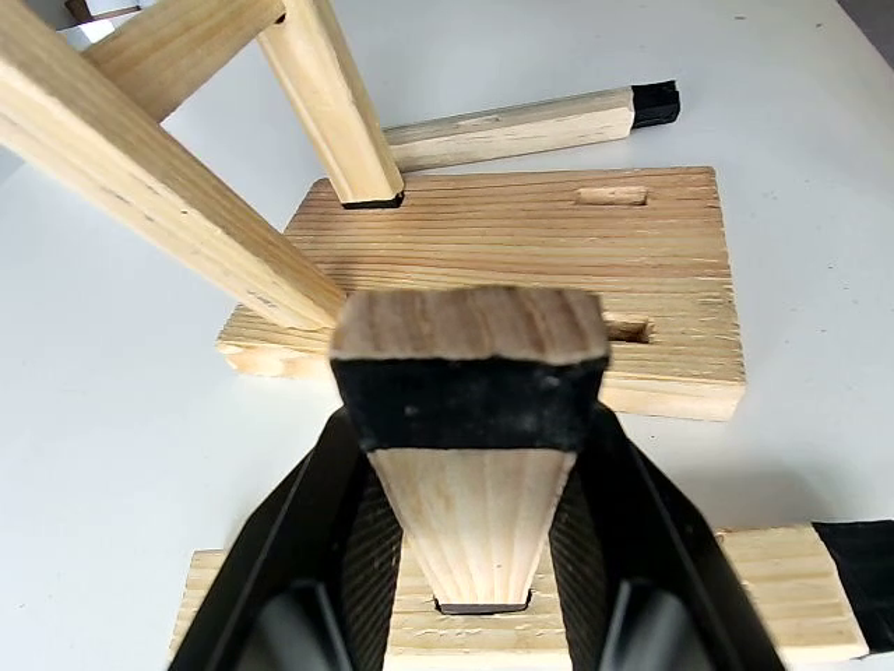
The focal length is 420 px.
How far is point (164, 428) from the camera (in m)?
0.190
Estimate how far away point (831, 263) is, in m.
0.193
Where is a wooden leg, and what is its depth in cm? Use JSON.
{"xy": [305, 48], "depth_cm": 19.0}
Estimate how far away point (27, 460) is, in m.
0.190
